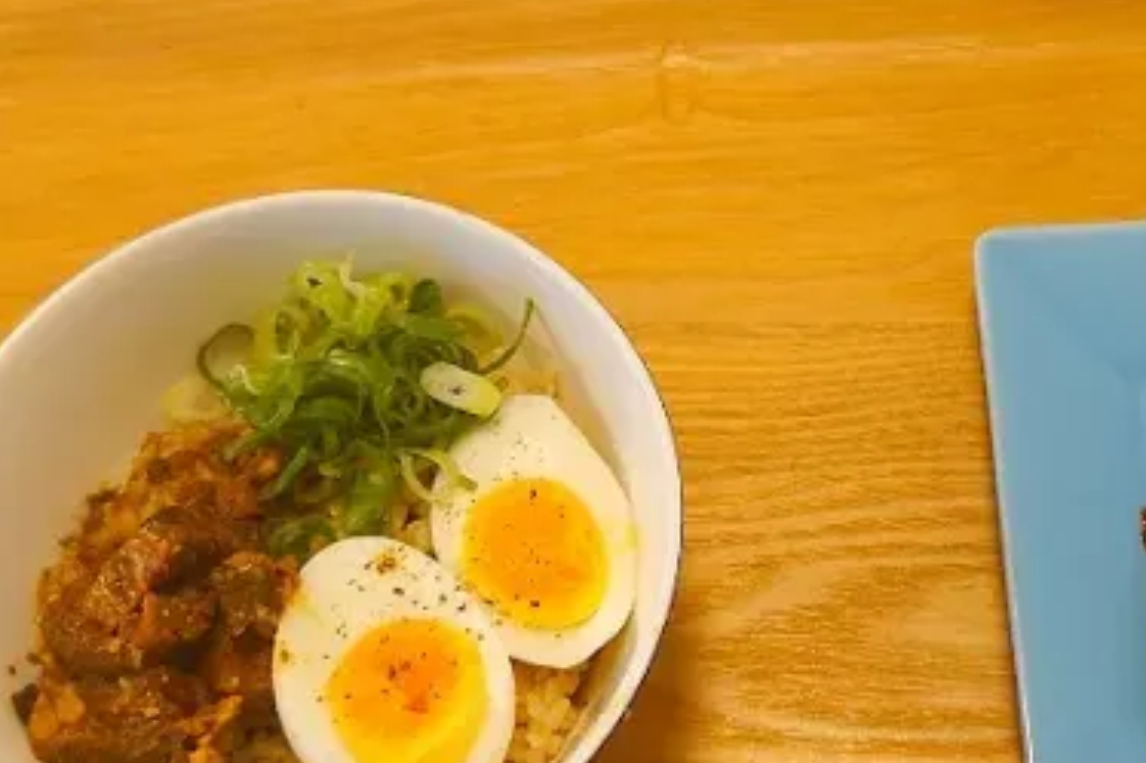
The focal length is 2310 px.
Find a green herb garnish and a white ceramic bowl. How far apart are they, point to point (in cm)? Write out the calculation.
Green herb garnish: pixel (356, 393), depth ≈ 42.8 cm
White ceramic bowl: pixel (96, 430), depth ≈ 43.8 cm
Difference across the image ≈ 5.2 cm
Depth difference = 43.8 − 42.8 = 1.0 cm
Distance = √(difference across the image² + depth difference²) = √(5.2² + 1.0²) = 5.3 cm
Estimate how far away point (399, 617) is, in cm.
42.1
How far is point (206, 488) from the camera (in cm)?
42.8
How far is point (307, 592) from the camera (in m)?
0.426
